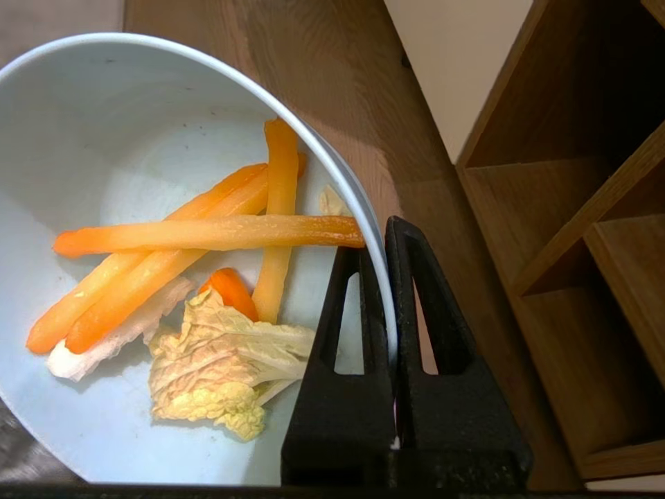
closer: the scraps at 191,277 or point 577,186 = the scraps at 191,277
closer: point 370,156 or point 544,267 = point 544,267
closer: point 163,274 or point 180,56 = point 180,56
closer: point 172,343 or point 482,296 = point 172,343
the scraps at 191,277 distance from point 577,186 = 56.1 centimetres
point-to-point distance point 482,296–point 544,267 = 22.1 centimetres
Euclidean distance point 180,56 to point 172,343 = 8.5 centimetres
